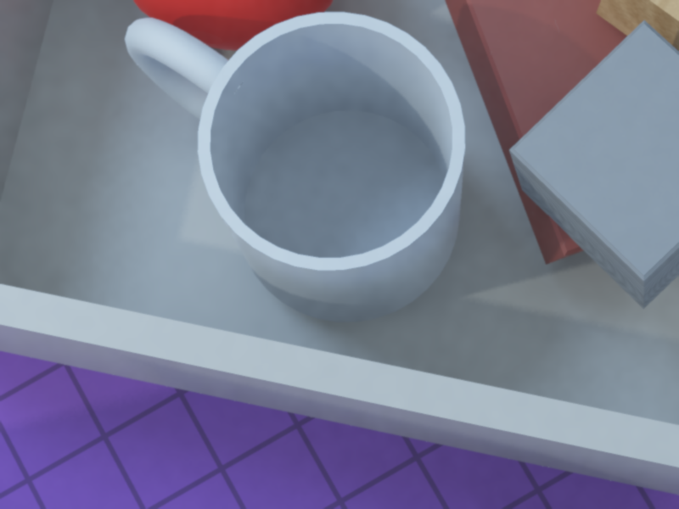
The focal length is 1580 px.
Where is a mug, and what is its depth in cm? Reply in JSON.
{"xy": [323, 155], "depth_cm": 46.1}
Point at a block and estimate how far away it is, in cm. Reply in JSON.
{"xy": [614, 164], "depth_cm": 37.4}
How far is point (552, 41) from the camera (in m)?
0.422
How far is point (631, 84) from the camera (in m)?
0.377
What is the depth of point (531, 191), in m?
0.408
